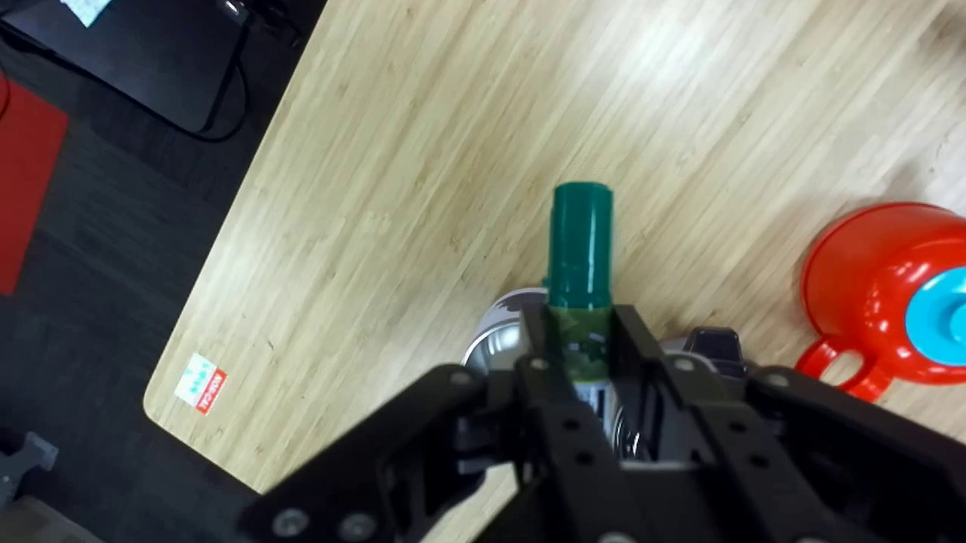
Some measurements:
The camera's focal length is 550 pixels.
Operator: What depth would a depth sensor at the camera report for the white thermos?
[A] 14 inches
[B] 8 inches
[C] 24 inches
[D] 5 inches
Robot: A
Operator: What depth would a depth sensor at the camera report for the green marker?
[A] 3 inches
[B] 13 inches
[C] 6 inches
Robot: C
Operator: What depth would a depth sensor at the camera report for the sticker?
[A] 20 inches
[B] 28 inches
Robot: A
Operator: Quick one: is the sticker under 3.4 inches wide?
[A] No
[B] Yes
Robot: B
